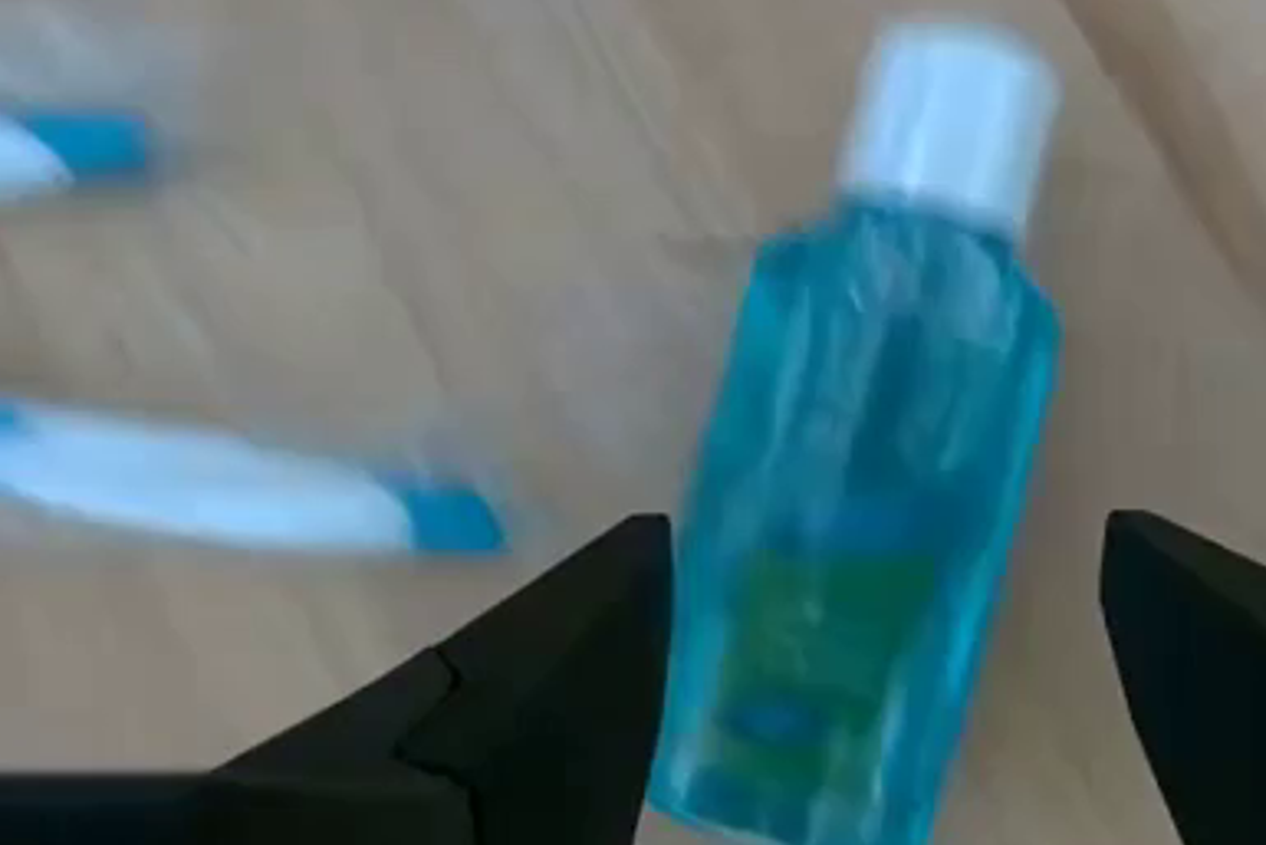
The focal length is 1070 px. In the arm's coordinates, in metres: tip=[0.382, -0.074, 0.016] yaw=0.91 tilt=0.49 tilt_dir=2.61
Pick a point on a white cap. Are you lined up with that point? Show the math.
White cap: at (948, 113)
Going straight down, the gripper lands at: (882, 546)
Error right in the picture ≈ 0.008 m
Error up in the picture ≈ 0.050 m
Picture right, in the arm's axes = (cos(yaw), sin(yaw)) = (cos(0.91), sin(0.91)) = (0.614, 0.790)
Picture up, in the arm's axes = (-sin(yaw), cos(yaw)) = (-0.790, 0.614)
Move = error right * picture right + error up * picture up = 0.008 * (0.614, 0.790) + 0.050 * (-0.790, 0.614) = (-0.035, 0.037) m
New position = tip + move = (0.382, -0.074) + (-0.035, 0.037) = (0.347, -0.037) m
Length of the move = sqrt((-0.035)^2 + 0.037^2) = 0.051 m
Lined up (within 0.02 m)? 0.051 >= 0.02, so no
